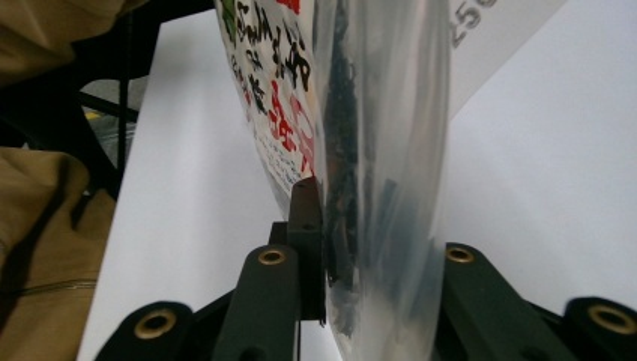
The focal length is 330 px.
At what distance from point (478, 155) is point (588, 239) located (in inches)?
3.20

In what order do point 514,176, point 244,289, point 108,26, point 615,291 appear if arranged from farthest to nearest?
point 108,26 → point 514,176 → point 615,291 → point 244,289

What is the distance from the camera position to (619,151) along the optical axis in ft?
0.716

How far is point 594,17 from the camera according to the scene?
30.5 cm

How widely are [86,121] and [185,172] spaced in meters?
0.279

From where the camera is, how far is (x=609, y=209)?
0.644 ft

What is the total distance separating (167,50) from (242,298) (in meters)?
0.423

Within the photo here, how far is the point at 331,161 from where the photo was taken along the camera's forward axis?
76mm

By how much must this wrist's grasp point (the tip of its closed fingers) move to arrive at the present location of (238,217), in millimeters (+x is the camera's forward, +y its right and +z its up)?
(126, -67, -20)

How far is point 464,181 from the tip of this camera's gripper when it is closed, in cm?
14.5

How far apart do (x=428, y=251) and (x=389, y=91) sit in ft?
0.104

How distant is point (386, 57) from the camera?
5.9 cm

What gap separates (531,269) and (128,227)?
0.276m

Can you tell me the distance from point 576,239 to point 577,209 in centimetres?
2.2

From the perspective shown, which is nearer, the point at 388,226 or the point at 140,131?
the point at 388,226

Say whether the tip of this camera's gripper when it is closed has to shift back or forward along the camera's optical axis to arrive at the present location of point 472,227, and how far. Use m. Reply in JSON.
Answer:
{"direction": "forward", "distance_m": 0.091}

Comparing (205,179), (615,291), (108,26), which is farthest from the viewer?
(108,26)

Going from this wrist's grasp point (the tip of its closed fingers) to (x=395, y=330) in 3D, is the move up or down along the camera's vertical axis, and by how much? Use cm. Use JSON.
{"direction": "down", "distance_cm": 2.5}

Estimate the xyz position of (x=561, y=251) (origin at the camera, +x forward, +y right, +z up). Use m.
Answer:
(0.187, 0.140, -0.041)

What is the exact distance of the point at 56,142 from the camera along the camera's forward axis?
42.1cm

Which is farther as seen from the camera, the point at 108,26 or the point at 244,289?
the point at 108,26

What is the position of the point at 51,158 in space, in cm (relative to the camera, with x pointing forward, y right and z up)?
(31.6, -26.0, 2.1)

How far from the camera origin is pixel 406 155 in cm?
6.2

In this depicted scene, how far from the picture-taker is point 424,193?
0.062 m

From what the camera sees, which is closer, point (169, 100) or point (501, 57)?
point (501, 57)

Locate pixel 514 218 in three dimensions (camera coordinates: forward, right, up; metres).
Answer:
(0.203, 0.123, -0.024)

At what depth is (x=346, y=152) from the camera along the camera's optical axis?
7.3 cm
